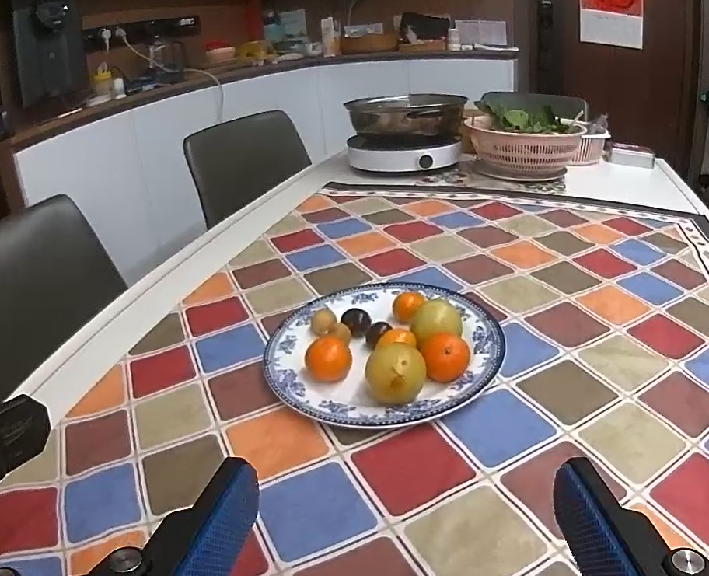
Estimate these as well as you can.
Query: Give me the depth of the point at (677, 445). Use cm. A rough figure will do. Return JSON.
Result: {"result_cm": 29}
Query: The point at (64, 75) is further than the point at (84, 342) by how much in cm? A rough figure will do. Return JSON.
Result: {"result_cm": 70}
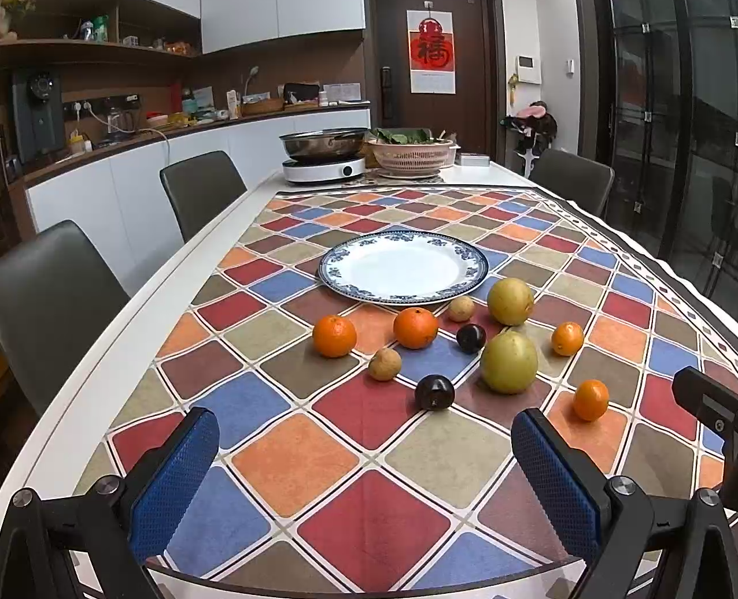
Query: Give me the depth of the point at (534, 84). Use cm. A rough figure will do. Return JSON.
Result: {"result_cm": 200}
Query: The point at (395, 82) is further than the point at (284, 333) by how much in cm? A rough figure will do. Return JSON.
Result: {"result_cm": 183}
